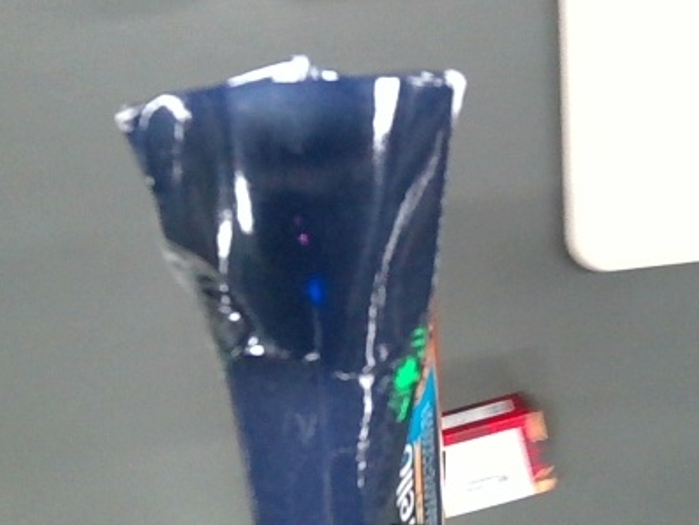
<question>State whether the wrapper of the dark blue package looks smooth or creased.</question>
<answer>Creased and shiny</answer>
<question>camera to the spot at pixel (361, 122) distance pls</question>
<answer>7.9 centimeters</answer>
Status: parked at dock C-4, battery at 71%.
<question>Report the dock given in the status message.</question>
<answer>Dock C-4</answer>
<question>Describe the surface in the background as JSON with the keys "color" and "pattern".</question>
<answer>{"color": "grey", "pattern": "plain"}</answer>
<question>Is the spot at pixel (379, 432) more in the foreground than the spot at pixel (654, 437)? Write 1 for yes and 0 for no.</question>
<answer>1</answer>
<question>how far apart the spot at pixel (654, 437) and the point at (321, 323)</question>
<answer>40.7 centimeters</answer>
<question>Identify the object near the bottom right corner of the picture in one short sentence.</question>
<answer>It is a small red and white box.</answer>
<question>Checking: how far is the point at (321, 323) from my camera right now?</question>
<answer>8.3 centimeters</answer>
